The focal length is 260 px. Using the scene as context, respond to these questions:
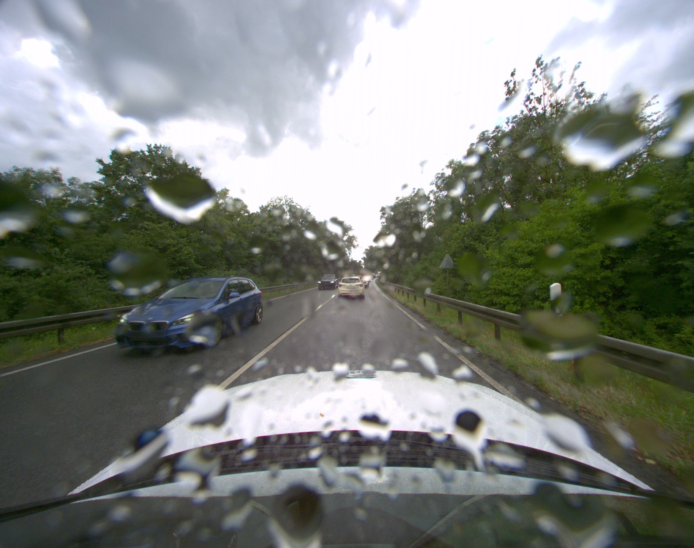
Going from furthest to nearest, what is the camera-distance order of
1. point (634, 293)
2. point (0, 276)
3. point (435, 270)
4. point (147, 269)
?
point (435, 270)
point (147, 269)
point (0, 276)
point (634, 293)

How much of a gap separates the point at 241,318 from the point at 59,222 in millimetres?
7930

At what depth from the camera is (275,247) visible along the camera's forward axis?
3342 cm

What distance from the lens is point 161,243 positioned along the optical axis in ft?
44.4

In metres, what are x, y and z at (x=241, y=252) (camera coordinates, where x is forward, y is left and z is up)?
(23.29, 9.90, 1.75)

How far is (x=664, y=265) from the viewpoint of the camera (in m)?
5.37

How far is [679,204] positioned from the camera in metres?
5.00

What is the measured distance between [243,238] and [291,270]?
1617cm

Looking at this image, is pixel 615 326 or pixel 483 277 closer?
pixel 615 326

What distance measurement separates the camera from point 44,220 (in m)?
8.79

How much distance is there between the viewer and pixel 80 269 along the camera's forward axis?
28.0 ft

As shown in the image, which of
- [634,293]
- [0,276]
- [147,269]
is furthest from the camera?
[147,269]

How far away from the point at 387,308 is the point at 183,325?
8208 mm

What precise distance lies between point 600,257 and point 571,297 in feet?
3.43

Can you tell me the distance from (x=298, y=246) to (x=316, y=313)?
27.4m

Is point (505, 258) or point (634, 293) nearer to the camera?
point (634, 293)

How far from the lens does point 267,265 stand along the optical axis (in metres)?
29.4

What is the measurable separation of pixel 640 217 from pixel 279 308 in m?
12.1

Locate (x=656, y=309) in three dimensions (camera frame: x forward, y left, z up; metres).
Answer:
(5.23, -6.14, -0.73)

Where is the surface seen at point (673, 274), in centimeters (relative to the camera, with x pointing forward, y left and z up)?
(500, -619, -3)

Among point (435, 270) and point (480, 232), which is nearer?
point (480, 232)

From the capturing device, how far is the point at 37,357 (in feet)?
16.7

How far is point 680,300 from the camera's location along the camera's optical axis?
5.10m
